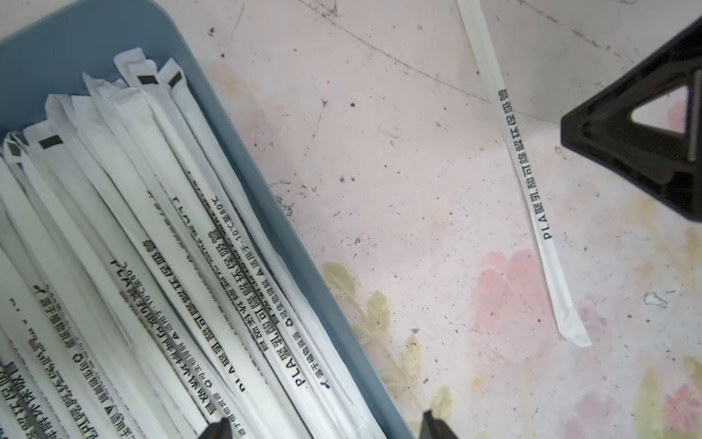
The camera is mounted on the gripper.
### Range to the spot at <583, 258>?
It's about 22.8 cm away.

### What is the distance between the camera and the spot at <594, 298>?
Close to 22.8 cm.

### does the spot at <119, 238> exceed 43 cm in distance from the camera
Return a boolean.
false

### I'd like the distance from the camera to the spot at <440, 285>.
It's roughly 21.0 cm from the lens.

### How far does the spot at <385, 312> lie from the point of view of this shot?
About 20.2 cm.

### What's the z-distance of the spot at <685, 321> from the camera?
Roughly 23.9 cm from the viewpoint.

### what is distance of the spot at <374, 272> to the camera
I'd say 20.3 cm.

